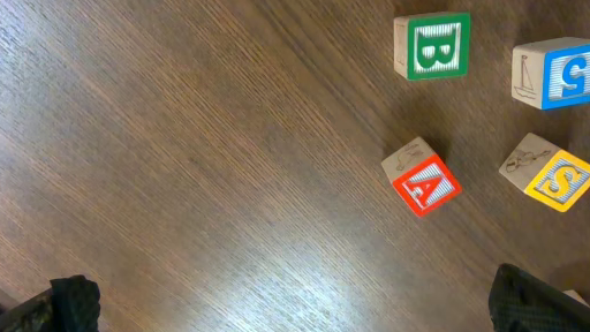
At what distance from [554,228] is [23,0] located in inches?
14.46

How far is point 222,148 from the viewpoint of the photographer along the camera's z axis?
243 mm

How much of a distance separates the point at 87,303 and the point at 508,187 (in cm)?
25.1

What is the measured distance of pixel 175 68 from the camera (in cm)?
22.3

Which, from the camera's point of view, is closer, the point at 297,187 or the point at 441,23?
the point at 441,23

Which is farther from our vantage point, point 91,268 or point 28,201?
point 91,268

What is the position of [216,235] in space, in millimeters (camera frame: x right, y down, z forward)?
(-57, 50, 270)

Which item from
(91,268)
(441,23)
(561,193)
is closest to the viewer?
(441,23)

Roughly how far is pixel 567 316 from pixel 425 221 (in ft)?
0.652

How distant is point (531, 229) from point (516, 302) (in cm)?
21.7

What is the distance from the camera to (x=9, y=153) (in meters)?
0.248

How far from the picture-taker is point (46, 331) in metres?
0.071

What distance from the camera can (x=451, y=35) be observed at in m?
0.185

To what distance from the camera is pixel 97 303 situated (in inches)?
3.47

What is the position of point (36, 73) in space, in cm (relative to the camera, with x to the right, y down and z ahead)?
(-16.1, -5.8, 22.6)

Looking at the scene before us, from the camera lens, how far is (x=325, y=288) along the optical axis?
0.286 meters

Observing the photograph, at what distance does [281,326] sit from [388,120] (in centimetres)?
18.6

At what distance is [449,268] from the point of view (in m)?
0.276

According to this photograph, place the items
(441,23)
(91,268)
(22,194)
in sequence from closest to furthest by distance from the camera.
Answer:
1. (441,23)
2. (22,194)
3. (91,268)

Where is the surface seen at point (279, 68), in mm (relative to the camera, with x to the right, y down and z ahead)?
(-9, -58, 222)

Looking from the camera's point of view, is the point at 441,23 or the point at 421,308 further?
the point at 421,308

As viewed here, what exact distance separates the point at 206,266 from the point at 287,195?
3.44 inches

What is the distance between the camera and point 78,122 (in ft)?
0.782
